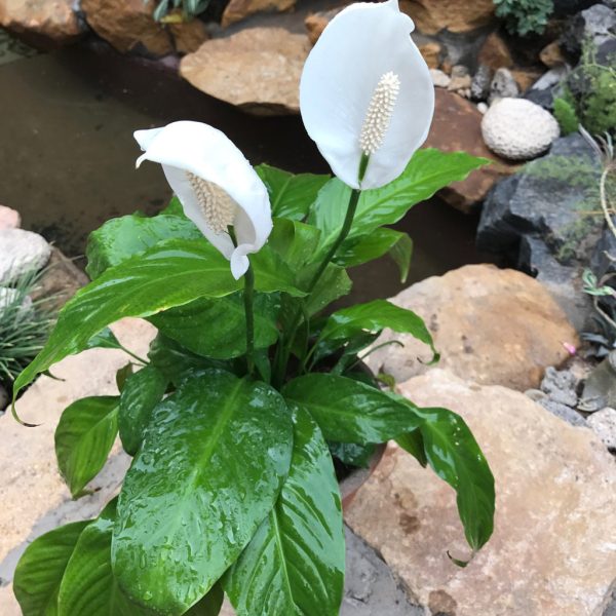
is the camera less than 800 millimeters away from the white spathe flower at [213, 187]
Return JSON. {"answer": true}
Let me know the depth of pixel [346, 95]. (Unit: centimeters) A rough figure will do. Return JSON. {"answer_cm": 68}
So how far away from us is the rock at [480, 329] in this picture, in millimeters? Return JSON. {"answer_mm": 1511}
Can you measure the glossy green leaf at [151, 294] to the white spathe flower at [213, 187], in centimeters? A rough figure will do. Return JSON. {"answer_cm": 12}
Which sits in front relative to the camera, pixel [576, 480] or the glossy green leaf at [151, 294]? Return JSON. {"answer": "glossy green leaf at [151, 294]"}
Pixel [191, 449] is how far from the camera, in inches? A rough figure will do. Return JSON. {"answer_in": 32}
